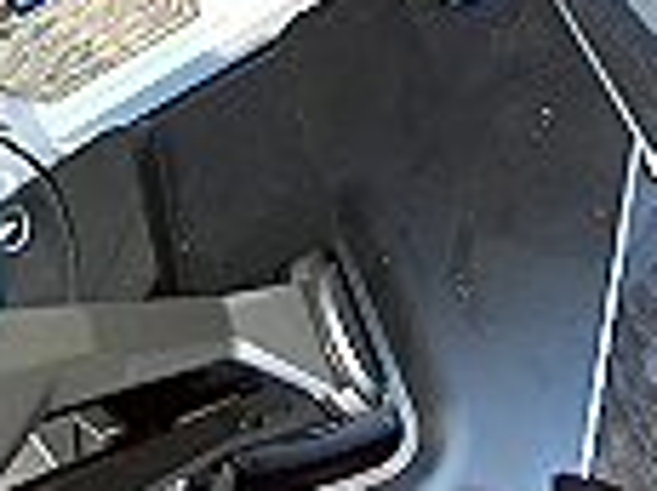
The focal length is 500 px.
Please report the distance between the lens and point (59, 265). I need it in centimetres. 53.6
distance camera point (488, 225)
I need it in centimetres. 39.0
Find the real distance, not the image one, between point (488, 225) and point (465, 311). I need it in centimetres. 6.9
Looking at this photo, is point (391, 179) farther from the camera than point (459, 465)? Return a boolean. True
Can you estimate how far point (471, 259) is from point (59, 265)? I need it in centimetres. 43.1
